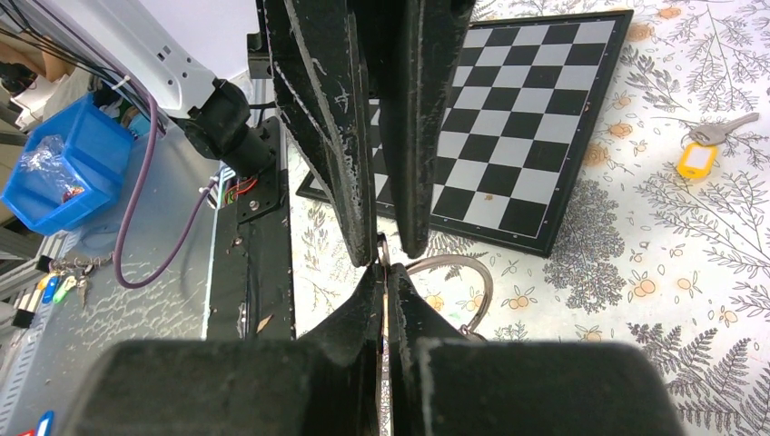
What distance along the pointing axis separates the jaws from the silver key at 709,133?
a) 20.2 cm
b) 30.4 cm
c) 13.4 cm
a
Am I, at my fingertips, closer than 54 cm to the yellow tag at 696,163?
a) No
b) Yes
b
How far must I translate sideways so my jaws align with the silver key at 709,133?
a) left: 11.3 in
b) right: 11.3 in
b
